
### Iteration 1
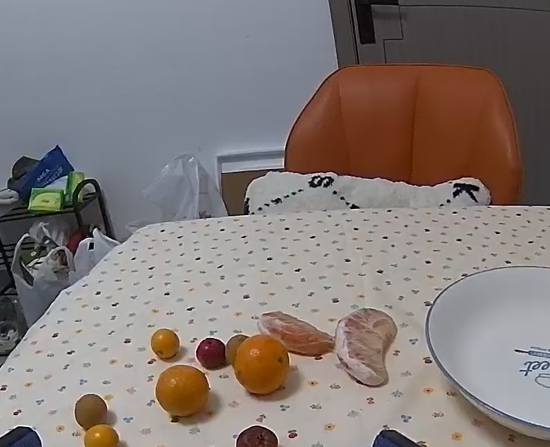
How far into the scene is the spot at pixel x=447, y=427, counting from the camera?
Around 0.32 meters.
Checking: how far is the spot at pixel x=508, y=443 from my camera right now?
Around 0.29 meters.
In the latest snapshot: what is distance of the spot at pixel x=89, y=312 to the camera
Around 0.52 meters.
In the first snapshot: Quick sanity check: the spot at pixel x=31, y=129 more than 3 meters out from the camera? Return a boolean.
False

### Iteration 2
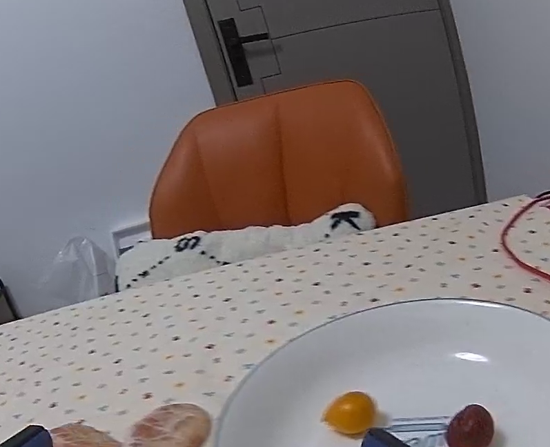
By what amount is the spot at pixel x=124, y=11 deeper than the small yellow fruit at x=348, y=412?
Around 1.35 meters.
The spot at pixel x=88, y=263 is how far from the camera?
Around 1.62 meters.
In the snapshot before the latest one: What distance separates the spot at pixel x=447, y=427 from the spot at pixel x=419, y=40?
Around 1.65 meters.
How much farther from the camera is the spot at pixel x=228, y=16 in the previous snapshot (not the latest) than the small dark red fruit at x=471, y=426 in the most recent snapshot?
1.54 meters.
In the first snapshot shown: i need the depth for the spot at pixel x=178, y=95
Around 1.90 meters.
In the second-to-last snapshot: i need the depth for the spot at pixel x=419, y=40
Around 1.71 meters.
